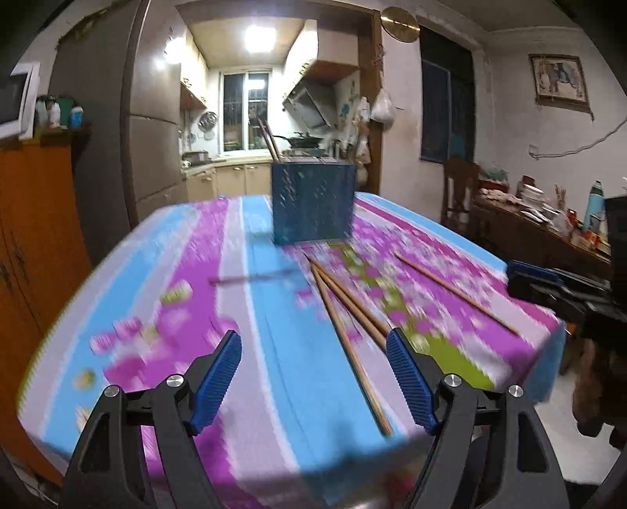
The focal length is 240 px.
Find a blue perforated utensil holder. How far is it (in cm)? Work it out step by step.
Pixel: (314, 204)
Edges: (272, 203), (353, 201)
Apparent span = sqrt((353 - 272)**2 + (203 - 201)**2) = 81 px
Real span ~ 13.7 cm
Distance = focal length * real span / apparent span = 240 * 13.7 / 81 = 40.6 cm
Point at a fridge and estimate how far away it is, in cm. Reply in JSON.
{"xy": [153, 118], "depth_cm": 73.6}
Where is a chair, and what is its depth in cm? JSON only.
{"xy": [459, 188], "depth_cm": 178.1}
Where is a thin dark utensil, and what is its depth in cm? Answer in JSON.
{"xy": [251, 278], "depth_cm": 31.4}
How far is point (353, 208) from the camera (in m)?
0.409
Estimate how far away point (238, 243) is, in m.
0.419
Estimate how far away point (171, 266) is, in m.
0.338
